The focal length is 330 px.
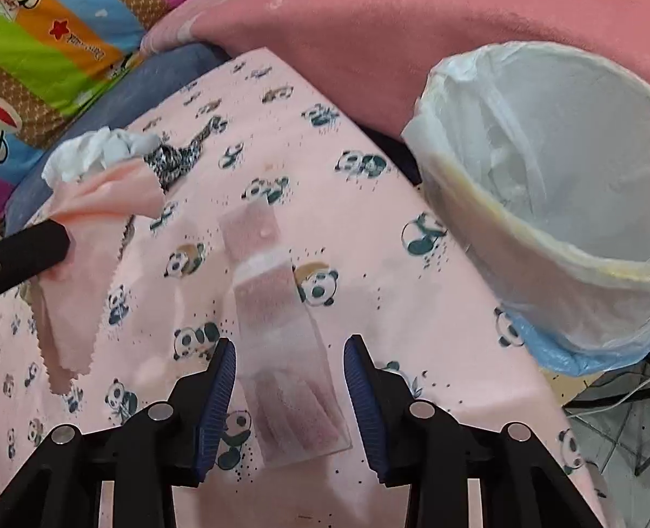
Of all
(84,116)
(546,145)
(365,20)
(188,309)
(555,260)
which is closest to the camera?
(555,260)

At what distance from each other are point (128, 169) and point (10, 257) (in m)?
0.078

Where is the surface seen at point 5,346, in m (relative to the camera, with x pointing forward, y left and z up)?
(0.280, 0.417, -0.110)

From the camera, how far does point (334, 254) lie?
0.187 meters

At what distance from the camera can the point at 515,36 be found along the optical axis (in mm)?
238

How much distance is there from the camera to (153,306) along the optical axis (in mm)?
214

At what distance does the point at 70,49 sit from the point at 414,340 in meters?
1.138

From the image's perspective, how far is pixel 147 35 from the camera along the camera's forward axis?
797 mm

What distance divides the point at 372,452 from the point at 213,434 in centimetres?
4.3

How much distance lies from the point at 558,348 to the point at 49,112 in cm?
120.8

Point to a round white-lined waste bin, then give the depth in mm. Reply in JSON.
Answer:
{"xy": [574, 251], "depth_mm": 122}

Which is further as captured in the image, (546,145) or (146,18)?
(146,18)

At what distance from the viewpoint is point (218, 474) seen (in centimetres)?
13.9

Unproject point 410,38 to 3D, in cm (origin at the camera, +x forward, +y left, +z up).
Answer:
(32.7, -11.0, 26.9)

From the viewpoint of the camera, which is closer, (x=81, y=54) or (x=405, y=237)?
(x=405, y=237)

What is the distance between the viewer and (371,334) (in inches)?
6.17

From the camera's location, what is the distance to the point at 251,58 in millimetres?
416

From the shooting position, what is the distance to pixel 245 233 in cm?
21.9
